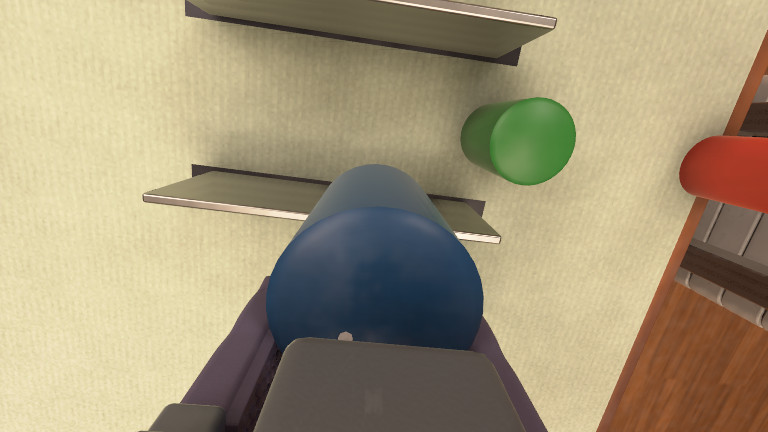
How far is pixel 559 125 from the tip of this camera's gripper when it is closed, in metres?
0.160

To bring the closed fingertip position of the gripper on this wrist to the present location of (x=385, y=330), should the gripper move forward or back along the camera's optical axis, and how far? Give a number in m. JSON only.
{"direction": "back", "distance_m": 0.080}

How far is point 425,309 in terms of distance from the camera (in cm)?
8.5

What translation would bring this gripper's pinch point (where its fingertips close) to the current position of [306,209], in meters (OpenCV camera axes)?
(-0.048, -0.030, 0.061)

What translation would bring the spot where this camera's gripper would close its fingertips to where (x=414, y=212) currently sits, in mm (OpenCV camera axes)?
(15, -26, -85)

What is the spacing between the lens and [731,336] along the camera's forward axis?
1326 mm

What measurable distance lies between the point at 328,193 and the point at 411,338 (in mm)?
61

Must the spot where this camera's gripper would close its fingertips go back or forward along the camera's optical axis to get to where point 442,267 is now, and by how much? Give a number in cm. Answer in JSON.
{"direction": "back", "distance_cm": 8.5}

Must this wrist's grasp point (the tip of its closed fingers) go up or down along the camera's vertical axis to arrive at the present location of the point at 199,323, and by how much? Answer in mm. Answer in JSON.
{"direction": "down", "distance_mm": 94}

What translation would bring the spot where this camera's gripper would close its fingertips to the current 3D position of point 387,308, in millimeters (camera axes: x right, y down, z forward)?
(8, -1, -82)

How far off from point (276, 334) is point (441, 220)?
5.6 centimetres

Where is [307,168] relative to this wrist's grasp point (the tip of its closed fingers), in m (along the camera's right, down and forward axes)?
(-0.066, -0.070, 0.139)

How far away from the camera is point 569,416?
40.4cm

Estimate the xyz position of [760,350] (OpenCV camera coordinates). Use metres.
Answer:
(1.589, 0.568, 1.350)

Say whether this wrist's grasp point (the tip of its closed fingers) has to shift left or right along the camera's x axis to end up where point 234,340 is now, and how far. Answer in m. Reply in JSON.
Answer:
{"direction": "left", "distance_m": 0.034}

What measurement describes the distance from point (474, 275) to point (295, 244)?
0.047m

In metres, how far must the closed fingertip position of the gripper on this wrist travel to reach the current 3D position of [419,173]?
0.163

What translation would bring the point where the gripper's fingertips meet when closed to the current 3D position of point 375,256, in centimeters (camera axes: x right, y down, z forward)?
(0.5, -1.5, -8.6)

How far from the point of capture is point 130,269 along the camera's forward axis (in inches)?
13.10

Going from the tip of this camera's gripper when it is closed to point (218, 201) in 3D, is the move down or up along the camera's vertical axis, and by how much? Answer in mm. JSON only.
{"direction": "up", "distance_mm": 35}
